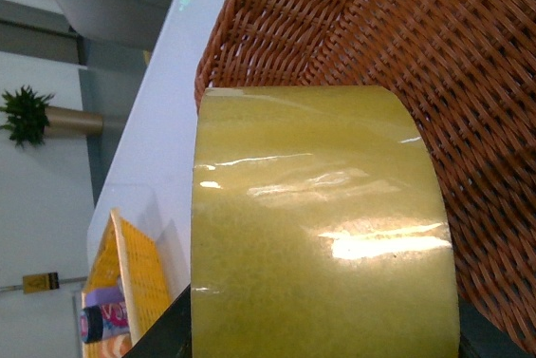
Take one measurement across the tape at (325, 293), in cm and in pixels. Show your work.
True size: about 4.9 cm
Edge pixels: (192, 246), (451, 246)
Apparent size = 451 - 192 = 259 px
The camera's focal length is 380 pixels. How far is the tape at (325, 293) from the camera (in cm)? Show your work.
Depth = focal length * true size / apparent size = 380 * 4.9 / 259 = 7.2 cm
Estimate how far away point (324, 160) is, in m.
0.076
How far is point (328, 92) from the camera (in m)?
0.095
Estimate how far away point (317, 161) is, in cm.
7.6
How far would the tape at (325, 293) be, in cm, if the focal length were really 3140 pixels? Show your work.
Depth = focal length * true size / apparent size = 3140 * 4.9 / 259 = 59.4 cm
